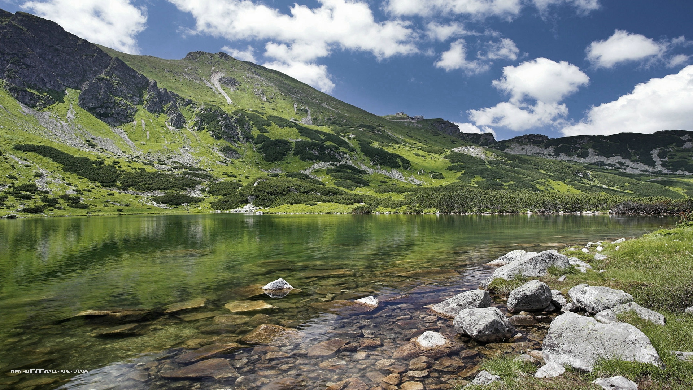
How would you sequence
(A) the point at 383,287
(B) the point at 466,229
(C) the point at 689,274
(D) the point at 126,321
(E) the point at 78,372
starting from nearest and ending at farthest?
(E) the point at 78,372 → (C) the point at 689,274 → (D) the point at 126,321 → (A) the point at 383,287 → (B) the point at 466,229

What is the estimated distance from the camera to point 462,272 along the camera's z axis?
21.1m

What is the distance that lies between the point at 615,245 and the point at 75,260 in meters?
42.5

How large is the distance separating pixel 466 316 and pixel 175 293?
1451cm

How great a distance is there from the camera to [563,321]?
353 inches

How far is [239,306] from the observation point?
47.4 ft

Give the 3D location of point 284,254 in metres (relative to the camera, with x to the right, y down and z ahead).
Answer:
(-6.05, 5.74, 30.50)

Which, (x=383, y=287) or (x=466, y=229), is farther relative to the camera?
(x=466, y=229)

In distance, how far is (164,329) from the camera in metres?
11.7

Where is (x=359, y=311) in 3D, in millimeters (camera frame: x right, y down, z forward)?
(551, 4986, 13477)

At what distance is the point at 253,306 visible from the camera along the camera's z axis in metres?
14.3

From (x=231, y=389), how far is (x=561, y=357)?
7.98m

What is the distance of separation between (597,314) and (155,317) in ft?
53.5

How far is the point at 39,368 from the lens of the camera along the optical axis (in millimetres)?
8922

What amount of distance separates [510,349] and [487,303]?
395 cm

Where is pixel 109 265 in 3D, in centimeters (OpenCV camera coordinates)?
(-1862, 554, 2461)

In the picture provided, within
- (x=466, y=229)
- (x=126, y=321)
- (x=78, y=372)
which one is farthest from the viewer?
(x=466, y=229)

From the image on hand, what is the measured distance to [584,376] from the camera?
6656 mm

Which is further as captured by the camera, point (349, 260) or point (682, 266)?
point (349, 260)

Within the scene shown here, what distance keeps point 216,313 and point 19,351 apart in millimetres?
5929

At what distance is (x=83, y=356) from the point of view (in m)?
9.56

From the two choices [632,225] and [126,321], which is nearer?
[126,321]

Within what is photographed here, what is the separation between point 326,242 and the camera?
129ft
